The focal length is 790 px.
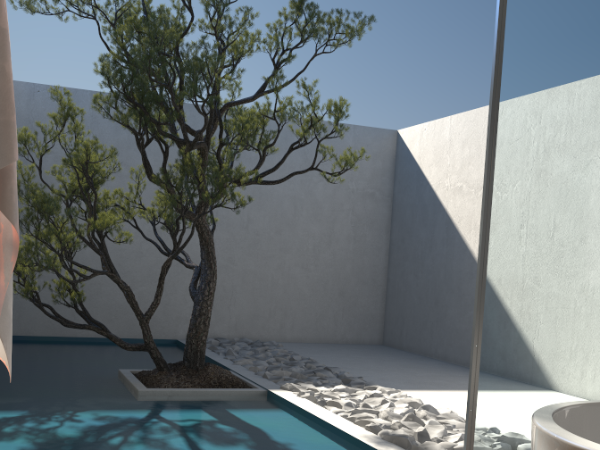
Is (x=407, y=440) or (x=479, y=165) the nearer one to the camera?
(x=407, y=440)

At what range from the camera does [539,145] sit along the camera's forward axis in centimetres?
392

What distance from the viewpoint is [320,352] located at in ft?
29.0

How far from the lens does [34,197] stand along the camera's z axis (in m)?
4.90

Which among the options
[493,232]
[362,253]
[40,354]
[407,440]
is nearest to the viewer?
[493,232]

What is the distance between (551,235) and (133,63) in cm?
296

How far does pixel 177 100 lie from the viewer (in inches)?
216

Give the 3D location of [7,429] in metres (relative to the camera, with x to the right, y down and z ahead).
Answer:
(-1.67, 1.16, 4.38)

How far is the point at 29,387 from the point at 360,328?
5.10 m

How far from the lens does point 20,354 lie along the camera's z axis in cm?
746

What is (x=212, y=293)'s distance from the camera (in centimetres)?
627

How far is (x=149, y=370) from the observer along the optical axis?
6.72 metres

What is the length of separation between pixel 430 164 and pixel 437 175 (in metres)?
0.21

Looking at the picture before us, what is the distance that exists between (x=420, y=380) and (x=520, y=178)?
3599 millimetres

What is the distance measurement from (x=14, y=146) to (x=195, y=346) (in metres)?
4.16

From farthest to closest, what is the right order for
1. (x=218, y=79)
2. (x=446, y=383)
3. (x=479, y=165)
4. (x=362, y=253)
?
(x=362, y=253)
(x=479, y=165)
(x=446, y=383)
(x=218, y=79)

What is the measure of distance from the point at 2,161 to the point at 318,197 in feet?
25.4

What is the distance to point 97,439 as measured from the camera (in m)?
4.29

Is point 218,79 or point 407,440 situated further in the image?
point 218,79

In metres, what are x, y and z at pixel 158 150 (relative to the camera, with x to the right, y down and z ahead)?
(-1.62, -0.85, 9.14)

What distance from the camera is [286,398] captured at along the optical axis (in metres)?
5.71

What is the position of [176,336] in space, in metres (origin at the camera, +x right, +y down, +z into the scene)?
(-1.45, 1.30, 9.16)

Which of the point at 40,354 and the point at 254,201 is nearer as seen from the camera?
the point at 40,354
